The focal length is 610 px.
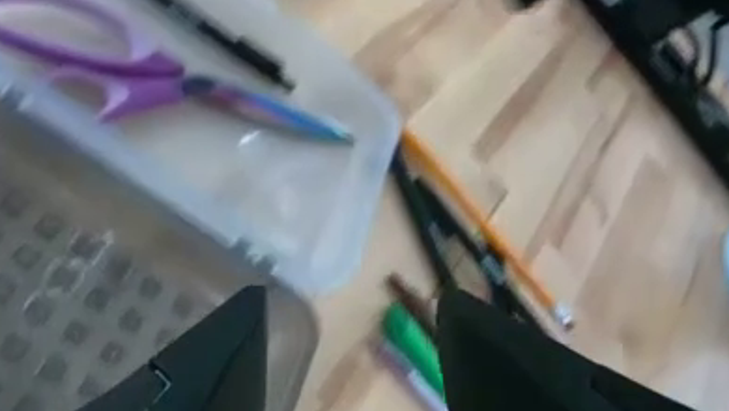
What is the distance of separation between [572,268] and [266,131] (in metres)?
0.254

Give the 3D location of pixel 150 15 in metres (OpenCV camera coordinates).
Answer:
(-0.117, -0.103, 0.319)

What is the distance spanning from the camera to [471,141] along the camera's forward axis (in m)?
0.444

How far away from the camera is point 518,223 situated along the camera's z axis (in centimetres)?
44.0

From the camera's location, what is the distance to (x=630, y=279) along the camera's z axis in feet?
1.624

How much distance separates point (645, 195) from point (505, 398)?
0.530 meters

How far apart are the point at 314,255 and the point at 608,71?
414mm

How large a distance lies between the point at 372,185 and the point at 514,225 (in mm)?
125

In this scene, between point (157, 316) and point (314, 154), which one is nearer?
point (157, 316)

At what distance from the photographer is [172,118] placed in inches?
11.89

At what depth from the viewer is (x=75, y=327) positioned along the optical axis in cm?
23.9

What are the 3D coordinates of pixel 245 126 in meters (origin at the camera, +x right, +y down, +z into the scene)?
(-0.065, -0.043, 0.327)

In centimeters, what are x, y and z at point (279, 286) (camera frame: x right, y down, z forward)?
(-4.4, 4.1, 30.4)

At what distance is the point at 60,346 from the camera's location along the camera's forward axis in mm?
233

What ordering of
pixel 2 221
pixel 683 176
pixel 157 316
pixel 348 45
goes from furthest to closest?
pixel 683 176 → pixel 348 45 → pixel 157 316 → pixel 2 221

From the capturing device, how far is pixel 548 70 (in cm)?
54.3

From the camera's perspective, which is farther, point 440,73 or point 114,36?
point 440,73

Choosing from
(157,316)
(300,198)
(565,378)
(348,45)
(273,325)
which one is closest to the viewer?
(565,378)

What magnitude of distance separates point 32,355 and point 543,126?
1.342ft

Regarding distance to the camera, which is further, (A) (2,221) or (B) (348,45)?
(B) (348,45)

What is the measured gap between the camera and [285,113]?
0.339 meters

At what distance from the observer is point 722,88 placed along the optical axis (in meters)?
0.749

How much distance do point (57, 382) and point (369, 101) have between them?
0.250 meters
